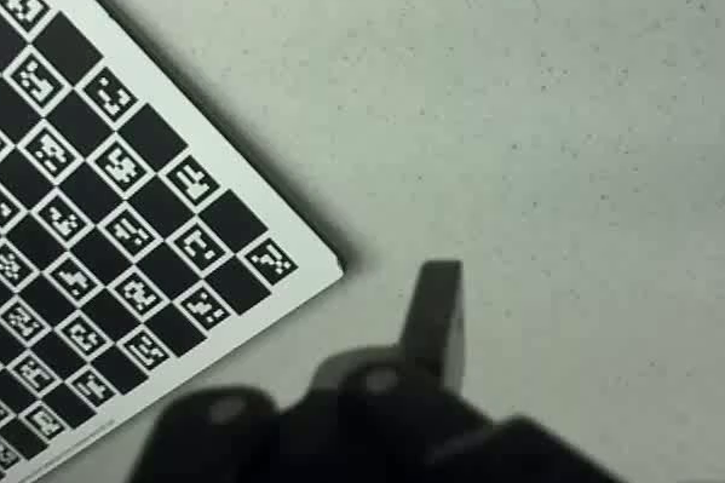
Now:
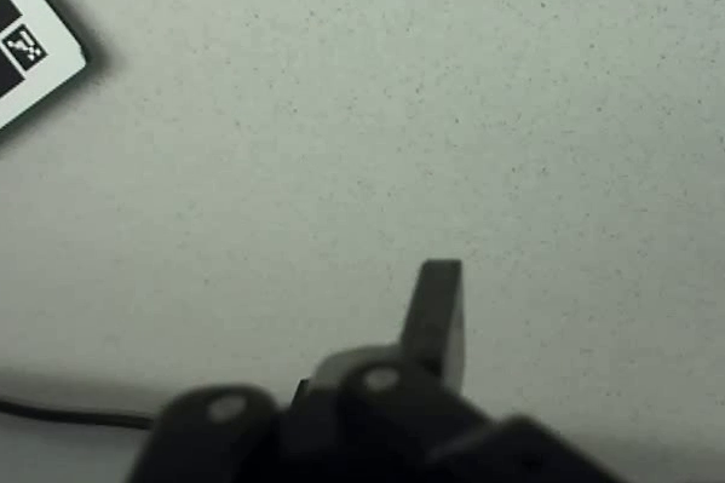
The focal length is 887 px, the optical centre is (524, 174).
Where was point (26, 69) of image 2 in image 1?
[272, 283]
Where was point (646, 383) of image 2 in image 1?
out of view
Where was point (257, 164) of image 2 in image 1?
[528, 351]
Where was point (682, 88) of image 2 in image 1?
out of view
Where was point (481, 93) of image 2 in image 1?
out of view
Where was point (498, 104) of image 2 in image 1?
out of view
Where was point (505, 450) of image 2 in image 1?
on the gripper
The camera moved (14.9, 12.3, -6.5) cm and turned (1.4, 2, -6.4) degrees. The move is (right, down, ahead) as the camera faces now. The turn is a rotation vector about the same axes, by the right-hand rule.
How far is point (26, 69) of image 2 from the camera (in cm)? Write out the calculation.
Same point in image 1: (272, 283)
Lens distortion: small
Corrected for the turn = (272, 283) rotated by (-1.4, -2, 6.4) degrees = (225, 275)
Shift in y = 275 - 69 = 206 px
Pixels from centre = 275 - 174 = 101 px
Depth = (focal length * move down - pixels from centre * move ahead) / shift = (887 * 12.3 - 101 * (-6.5)) / 206 = (10910.1 - (-656.5)) / 206 = 11566.6 / 206 = 56.1 cm
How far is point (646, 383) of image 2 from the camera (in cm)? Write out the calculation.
Same point in image 1: out of view, so can't triangulate
Depth by eye ≈ 60.3 cm
